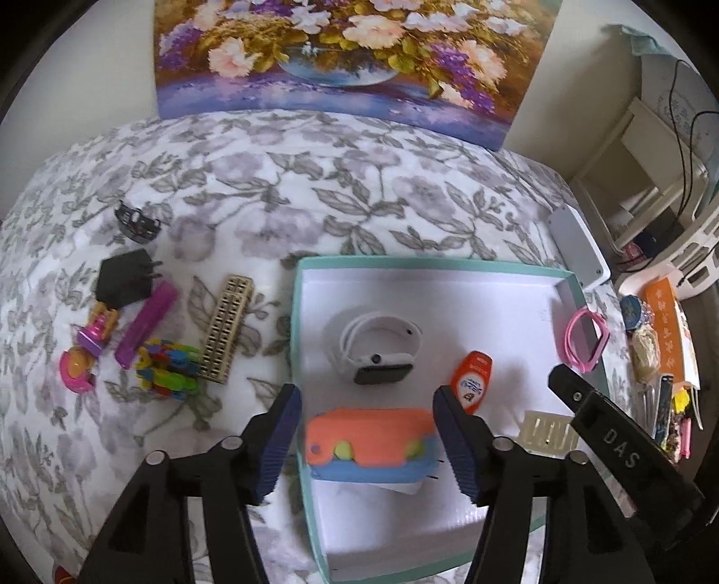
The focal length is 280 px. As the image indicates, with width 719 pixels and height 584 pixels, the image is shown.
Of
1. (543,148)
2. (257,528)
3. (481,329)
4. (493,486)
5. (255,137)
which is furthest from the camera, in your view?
(543,148)

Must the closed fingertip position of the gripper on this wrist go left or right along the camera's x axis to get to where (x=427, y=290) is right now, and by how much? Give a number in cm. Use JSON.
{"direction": "right", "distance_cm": 5.4}

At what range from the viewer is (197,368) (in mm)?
158

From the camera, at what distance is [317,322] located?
201 mm

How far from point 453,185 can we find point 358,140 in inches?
5.14

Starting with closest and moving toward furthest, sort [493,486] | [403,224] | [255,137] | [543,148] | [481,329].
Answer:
[493,486]
[481,329]
[403,224]
[255,137]
[543,148]

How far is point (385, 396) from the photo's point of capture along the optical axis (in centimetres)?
18.9

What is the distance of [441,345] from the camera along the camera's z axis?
211 millimetres

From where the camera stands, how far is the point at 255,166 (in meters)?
0.25

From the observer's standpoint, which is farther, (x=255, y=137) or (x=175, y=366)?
(x=255, y=137)

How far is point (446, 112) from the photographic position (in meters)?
0.32

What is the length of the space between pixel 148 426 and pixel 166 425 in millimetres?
19

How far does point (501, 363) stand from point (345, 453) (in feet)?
0.53

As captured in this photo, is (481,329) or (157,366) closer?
(157,366)

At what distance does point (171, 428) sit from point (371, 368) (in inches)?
6.00

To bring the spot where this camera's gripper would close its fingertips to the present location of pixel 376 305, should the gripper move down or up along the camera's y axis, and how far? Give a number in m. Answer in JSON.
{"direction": "up", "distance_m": 0.043}

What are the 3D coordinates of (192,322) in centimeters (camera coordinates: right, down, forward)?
(-13.4, 0.5, 18.5)

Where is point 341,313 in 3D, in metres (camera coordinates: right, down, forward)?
(-0.017, -0.002, 0.207)

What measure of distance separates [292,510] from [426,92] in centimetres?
49.7

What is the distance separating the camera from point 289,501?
0.15 m

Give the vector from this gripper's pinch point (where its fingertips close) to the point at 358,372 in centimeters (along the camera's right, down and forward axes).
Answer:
(-0.3, 0.0, 3.6)

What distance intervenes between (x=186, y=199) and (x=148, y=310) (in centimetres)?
12.8

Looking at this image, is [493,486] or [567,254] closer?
[493,486]

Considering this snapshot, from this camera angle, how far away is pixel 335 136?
29.7 centimetres

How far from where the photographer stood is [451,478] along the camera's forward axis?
0.17 metres

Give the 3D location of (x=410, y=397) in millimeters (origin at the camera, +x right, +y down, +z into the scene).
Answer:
(33, 59, 191)

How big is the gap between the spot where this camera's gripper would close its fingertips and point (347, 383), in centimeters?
6.0
